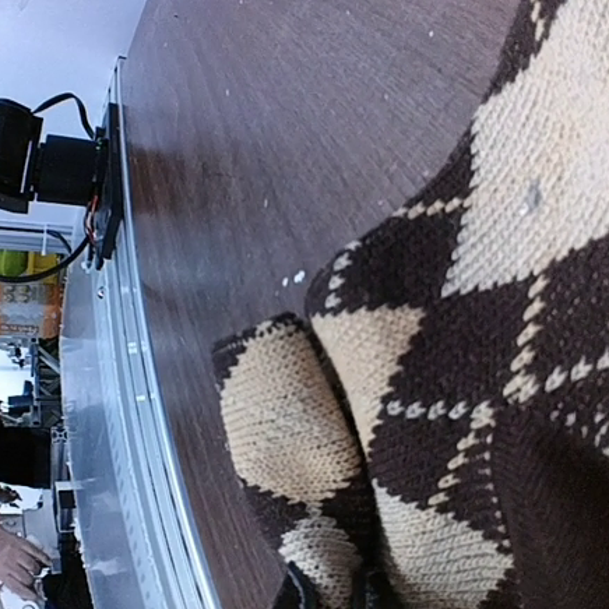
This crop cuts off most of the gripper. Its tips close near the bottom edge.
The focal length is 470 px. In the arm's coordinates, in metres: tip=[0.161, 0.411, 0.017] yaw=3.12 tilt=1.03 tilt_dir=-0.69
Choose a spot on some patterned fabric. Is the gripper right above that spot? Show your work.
Patterned fabric: pixel (541, 347)
Spot straight below the gripper: (368, 570)
Gap right in the image ≈ 0.047 m
Gap up in the image ≈ 0.046 m
Image right, in the arm's axes = (cos(yaw), sin(yaw)) = (cos(3.12), sin(3.12)) = (-1.000, 0.022)
Image up, in the arm's axes = (-sin(yaw), cos(yaw)) = (-0.022, -1.000)
Move = gap right × image right + gap up × image up = 0.047 × (-1.000, 0.022) + 0.046 × (-0.022, -1.000) = (-0.048, -0.045) m
New position = tip + move = (0.161, 0.411) + (-0.048, -0.045) = (0.113, 0.366) m
Distance to move = √((-0.048)² + (-0.045)²) = 0.066 m
Lined up (within 0.02 m)? 0.066 ≥ 0.02, so no
